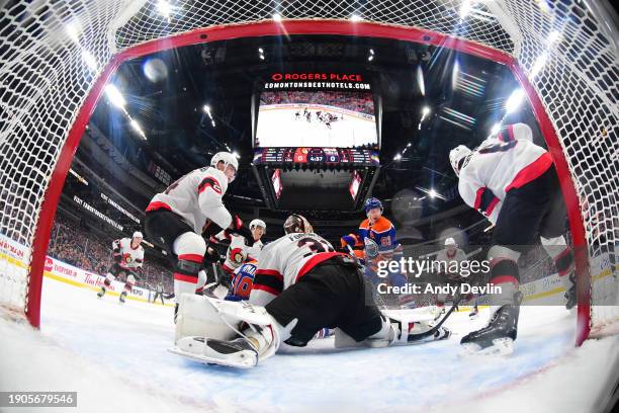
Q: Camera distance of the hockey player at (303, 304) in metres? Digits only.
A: 1.80
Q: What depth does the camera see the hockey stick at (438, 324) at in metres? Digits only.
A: 2.32
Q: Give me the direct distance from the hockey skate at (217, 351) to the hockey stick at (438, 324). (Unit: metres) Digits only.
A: 1.28
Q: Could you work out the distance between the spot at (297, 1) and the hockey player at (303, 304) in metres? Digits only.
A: 1.56
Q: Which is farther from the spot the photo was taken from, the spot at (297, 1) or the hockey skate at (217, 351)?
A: spot at (297, 1)
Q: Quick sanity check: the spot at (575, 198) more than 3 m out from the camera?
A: no
